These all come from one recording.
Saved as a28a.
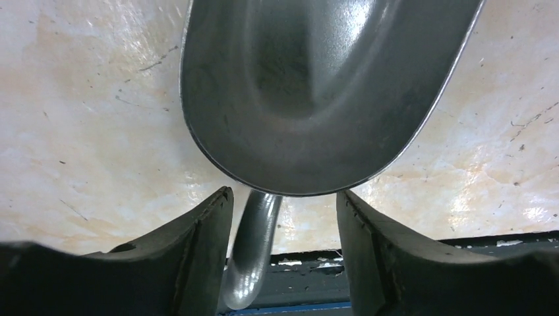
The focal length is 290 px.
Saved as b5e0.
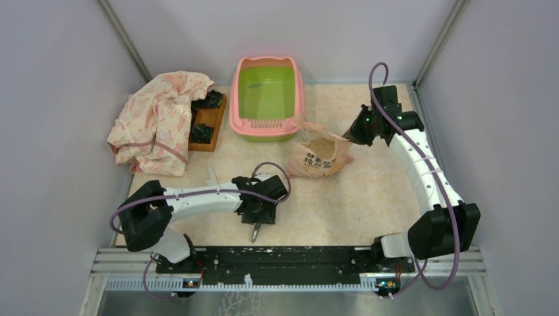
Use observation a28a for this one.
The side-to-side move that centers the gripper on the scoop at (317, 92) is 0.014 metres to the right.
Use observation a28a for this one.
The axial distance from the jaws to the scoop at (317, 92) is 0.018 metres.
